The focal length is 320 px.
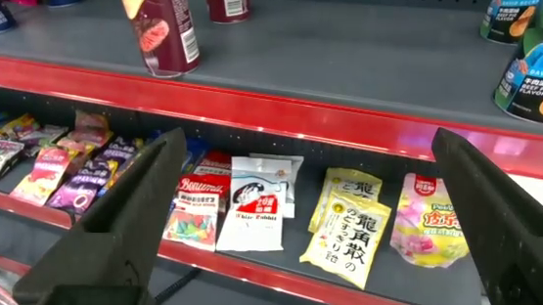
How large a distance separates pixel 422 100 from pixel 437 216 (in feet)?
1.04

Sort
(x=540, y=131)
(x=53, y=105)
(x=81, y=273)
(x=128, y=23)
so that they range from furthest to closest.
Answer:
(x=53, y=105), (x=128, y=23), (x=540, y=131), (x=81, y=273)

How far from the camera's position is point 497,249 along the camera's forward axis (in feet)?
0.28

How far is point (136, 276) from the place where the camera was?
0.284ft

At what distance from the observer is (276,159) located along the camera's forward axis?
30.19 inches

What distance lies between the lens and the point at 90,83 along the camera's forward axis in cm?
40.9

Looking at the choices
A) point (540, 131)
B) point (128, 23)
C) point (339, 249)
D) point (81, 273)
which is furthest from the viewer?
point (339, 249)

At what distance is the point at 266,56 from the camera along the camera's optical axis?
39.6cm

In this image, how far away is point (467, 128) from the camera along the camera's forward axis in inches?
11.23

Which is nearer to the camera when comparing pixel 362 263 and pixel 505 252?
pixel 505 252

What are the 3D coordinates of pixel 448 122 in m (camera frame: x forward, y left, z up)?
(0.289, -0.162, 0.027)

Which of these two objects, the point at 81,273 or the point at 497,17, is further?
the point at 497,17

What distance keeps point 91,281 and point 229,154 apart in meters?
0.80

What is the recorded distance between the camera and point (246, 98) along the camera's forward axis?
0.34m

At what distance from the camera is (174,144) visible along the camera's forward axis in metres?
0.12

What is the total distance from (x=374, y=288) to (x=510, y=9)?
1.603 ft

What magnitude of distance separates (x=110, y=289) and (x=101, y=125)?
41.19 inches

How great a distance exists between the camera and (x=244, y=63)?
38.3cm

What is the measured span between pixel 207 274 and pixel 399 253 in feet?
2.08

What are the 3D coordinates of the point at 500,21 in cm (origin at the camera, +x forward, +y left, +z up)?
(38.5, -28.1, 16.1)

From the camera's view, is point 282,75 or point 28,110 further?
point 28,110

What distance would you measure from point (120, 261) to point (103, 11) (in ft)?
2.03

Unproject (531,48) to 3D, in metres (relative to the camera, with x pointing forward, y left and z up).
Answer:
(0.255, -0.212, 0.085)
